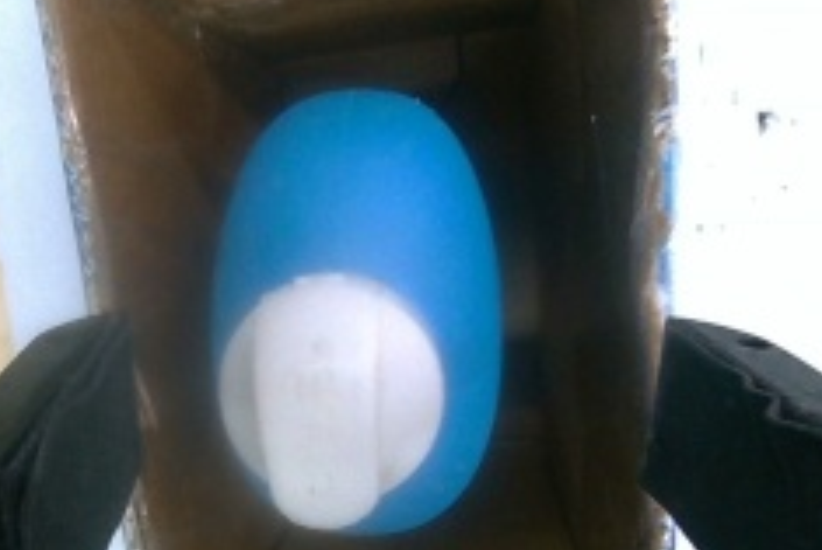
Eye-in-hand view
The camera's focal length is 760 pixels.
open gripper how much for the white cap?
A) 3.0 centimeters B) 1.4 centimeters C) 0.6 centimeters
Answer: A) 3.0 centimeters
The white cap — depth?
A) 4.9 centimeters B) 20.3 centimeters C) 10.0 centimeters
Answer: C) 10.0 centimeters
